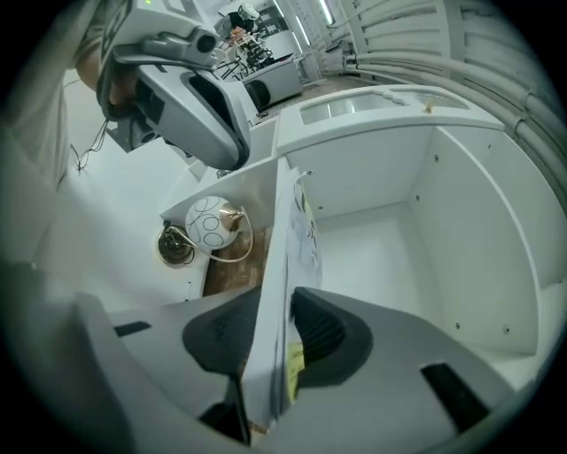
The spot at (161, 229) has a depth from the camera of 16.1 in.
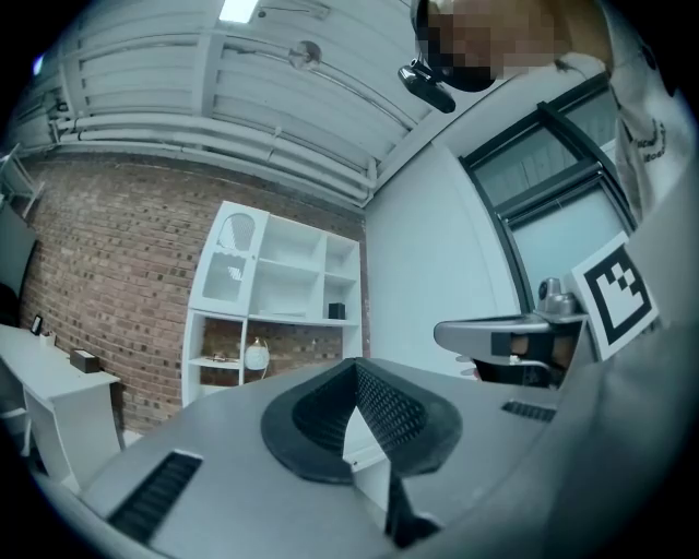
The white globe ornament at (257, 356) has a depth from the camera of 27.9 in.
